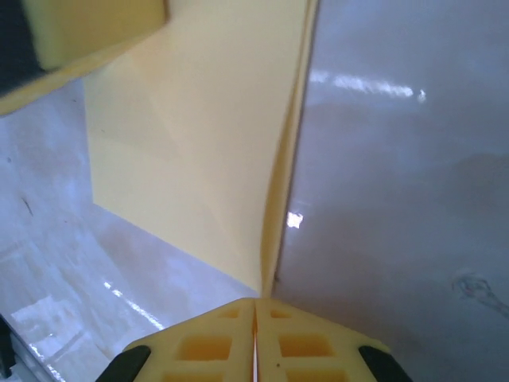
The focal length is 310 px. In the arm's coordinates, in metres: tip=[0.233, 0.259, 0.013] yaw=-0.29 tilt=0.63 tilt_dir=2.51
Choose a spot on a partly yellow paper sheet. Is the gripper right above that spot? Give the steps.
Partly yellow paper sheet: pixel (188, 111)
Where the gripper would land: (265, 304)
Offset right in the picture ≈ -0.027 m
Offset up in the picture ≈ 0.058 m
Picture right, in the arm's axes = (cos(yaw), sin(yaw)) = (cos(-0.29), sin(-0.29)) = (0.958, -0.286)
Picture up, in the arm's axes = (-sin(yaw), cos(yaw)) = (0.286, 0.958)
Move = offset right · picture right + offset up · picture up = -0.027 · (0.958, -0.286) + 0.058 · (0.286, 0.958) = (-0.009, 0.063) m
Target = tip + move = (0.233, 0.259) + (-0.009, 0.063) = (0.224, 0.322) m
Distance to move = √((-0.009)² + 0.063²) = 0.064 m
Lined up (within 0.02 m)? 0.064 ≥ 0.02, so no
